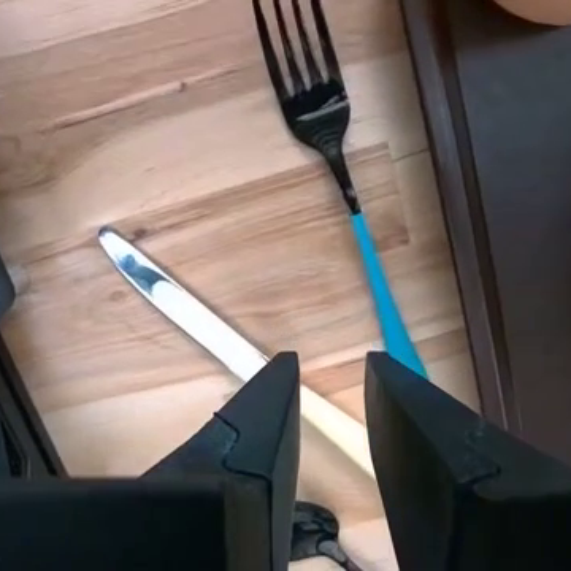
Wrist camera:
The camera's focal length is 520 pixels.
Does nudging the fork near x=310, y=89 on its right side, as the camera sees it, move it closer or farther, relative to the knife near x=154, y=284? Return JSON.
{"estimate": "closer"}
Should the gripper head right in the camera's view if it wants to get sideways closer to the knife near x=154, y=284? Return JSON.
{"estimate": "no"}
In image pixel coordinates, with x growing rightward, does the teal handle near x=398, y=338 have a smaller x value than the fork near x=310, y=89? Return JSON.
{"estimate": "no"}
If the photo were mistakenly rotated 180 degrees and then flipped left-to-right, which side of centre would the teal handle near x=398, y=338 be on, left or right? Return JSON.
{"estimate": "right"}
